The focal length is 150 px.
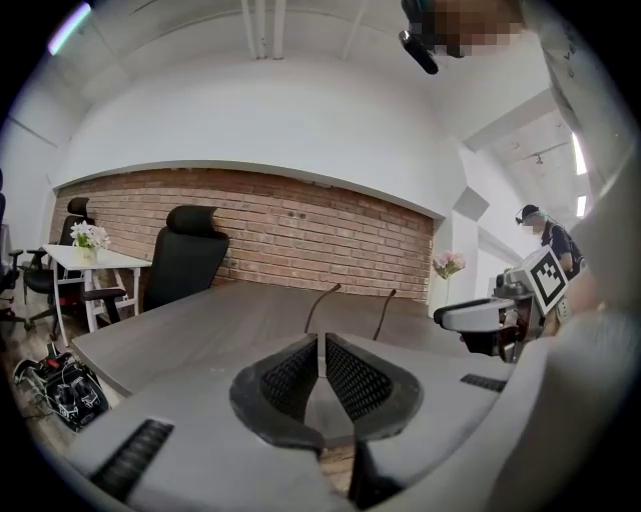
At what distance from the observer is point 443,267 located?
0.56 m

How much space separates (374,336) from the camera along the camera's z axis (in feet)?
1.22

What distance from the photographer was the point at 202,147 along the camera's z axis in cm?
68.4

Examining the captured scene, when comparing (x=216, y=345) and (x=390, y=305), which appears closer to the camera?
(x=216, y=345)

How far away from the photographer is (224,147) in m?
0.71

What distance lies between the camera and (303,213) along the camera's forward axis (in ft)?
3.06

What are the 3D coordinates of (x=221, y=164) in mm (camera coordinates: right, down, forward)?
(-626, -566, 750)

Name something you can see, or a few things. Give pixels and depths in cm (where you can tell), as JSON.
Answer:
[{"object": "glasses", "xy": [311, 306]}, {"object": "black office chair", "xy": [186, 256], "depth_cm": 66.0}]

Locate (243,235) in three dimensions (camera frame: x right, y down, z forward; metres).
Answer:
(-0.483, -0.123, 0.857)

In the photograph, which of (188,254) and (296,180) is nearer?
(188,254)

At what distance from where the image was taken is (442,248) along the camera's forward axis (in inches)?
40.43

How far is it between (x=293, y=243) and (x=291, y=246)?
0.02 meters

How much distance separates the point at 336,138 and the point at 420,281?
1.23 m

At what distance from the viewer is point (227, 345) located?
233 millimetres

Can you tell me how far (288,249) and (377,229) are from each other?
2.036 ft

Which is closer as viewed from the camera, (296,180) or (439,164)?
(296,180)

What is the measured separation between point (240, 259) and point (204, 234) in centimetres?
25.3

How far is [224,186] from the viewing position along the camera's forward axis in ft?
2.75
